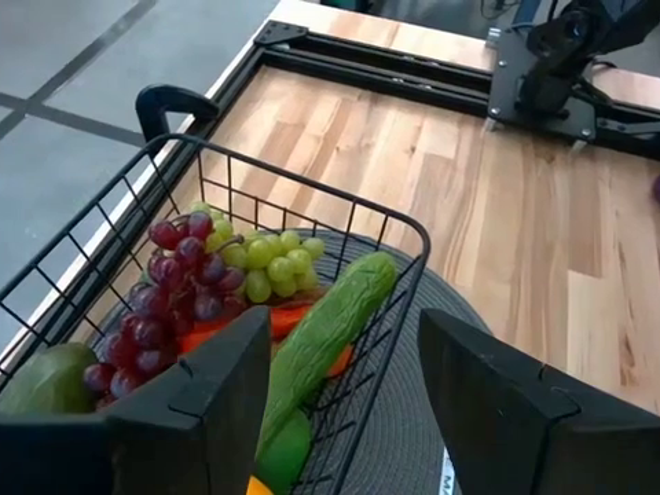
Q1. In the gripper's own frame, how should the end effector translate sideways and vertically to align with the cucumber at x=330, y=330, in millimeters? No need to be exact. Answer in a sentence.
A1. To line the gripper up with the cucumber at x=330, y=330 in its own frame, it should move 1 mm right and 88 mm down.

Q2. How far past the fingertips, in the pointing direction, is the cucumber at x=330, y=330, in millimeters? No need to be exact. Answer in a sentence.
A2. The remaining forward travel before the fingers are even with the cucumber at x=330, y=330 is 152 mm.

